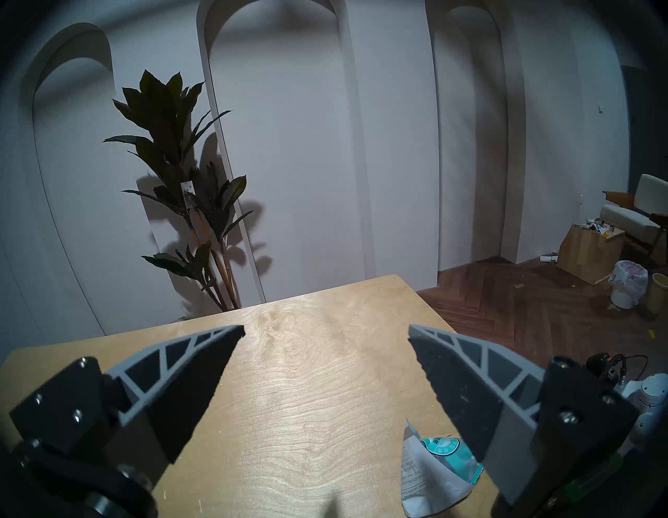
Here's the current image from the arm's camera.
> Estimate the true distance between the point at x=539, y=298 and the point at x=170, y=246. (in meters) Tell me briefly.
The straight-line distance between the point at x=539, y=298 and the point at x=170, y=246 is 2.371 meters.
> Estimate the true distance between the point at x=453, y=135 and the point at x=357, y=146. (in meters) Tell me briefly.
The straight-line distance between the point at x=453, y=135 and the point at x=357, y=146 is 0.756 meters.
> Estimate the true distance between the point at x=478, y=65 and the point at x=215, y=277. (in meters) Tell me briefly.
The straight-line distance between the point at x=478, y=65 and the point at x=215, y=277 is 2.296 meters.
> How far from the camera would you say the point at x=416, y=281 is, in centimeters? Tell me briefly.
Along the camera's viewing axis, the point at x=416, y=281 is 184.7 centimeters out.
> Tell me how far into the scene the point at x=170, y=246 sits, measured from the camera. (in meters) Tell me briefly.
The z-distance from the camera to the point at x=170, y=246 is 1.405 meters.
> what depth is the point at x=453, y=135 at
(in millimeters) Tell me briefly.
Relative to the camera, the point at x=453, y=135 sits at a depth of 1713 millimeters.
